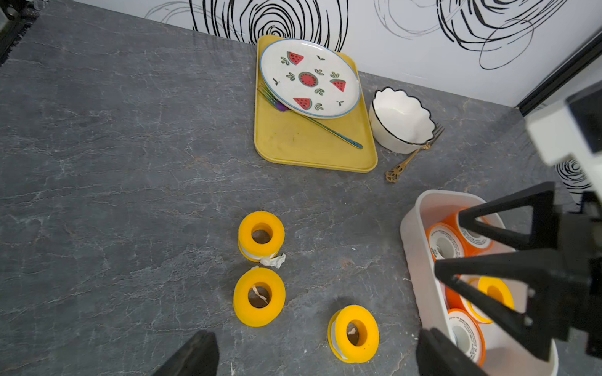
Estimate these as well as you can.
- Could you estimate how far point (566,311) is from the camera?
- 13.4cm.
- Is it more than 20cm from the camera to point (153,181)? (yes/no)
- Yes.
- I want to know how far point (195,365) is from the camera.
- 7.8cm.
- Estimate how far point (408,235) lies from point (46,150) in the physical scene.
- 49.4cm.
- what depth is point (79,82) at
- 40.0cm.
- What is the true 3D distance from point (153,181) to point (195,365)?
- 32.5cm.
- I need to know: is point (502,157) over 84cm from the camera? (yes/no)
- No.
